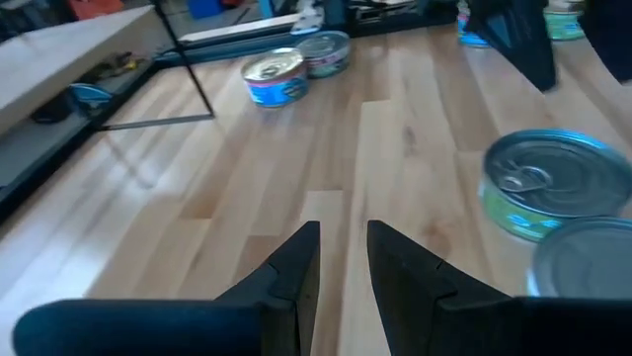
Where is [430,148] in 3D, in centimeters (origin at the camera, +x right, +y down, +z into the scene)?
(10.6, -3.0, 30.3)

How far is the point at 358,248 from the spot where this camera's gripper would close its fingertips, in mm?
138

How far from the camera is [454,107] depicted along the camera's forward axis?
1.119 ft

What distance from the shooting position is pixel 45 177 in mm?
419

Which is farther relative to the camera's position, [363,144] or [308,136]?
[308,136]

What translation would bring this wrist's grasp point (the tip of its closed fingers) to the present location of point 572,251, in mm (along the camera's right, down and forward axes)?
(130, 20, 65)

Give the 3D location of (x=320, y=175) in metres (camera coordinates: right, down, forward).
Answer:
(0.002, -0.005, 0.310)

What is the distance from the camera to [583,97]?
0.307m

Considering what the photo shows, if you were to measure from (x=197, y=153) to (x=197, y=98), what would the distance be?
15.2 centimetres

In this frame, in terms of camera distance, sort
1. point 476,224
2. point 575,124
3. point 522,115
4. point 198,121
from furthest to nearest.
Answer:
point 198,121 > point 522,115 > point 575,124 > point 476,224

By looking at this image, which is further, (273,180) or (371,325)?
(273,180)

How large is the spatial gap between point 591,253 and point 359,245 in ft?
0.450

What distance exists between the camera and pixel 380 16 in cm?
51.8

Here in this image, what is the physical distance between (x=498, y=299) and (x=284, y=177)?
27.0cm

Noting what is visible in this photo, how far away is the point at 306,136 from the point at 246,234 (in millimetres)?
137

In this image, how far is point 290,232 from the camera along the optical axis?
26.7 cm

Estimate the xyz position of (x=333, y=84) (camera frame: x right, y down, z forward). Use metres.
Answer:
(0.021, -0.130, 0.434)

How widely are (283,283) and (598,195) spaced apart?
0.223m

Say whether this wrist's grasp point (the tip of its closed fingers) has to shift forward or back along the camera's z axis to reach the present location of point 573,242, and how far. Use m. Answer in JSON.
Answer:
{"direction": "forward", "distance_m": 0.068}

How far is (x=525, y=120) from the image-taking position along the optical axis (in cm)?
30.3

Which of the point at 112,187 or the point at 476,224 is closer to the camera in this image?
the point at 476,224

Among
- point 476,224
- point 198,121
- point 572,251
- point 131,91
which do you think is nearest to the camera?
point 572,251

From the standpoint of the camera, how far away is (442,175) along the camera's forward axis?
0.276 meters

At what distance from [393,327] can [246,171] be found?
0.921 feet

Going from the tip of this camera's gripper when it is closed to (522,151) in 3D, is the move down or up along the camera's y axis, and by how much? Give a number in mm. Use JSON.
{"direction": "up", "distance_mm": 41}

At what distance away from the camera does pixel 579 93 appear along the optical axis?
0.312 meters

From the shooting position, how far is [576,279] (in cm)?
16.4
